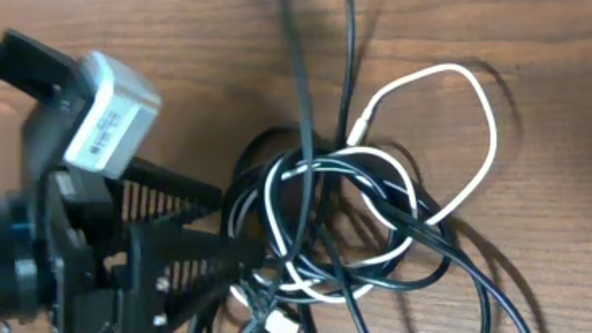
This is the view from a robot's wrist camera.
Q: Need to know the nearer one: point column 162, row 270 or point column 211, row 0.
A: point column 162, row 270
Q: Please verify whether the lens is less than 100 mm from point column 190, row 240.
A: no
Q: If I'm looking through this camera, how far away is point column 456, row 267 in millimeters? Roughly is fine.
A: 266
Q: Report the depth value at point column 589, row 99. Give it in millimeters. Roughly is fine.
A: 251
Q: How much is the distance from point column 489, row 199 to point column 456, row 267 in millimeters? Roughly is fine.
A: 40
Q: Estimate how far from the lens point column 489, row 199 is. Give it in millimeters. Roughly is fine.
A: 266
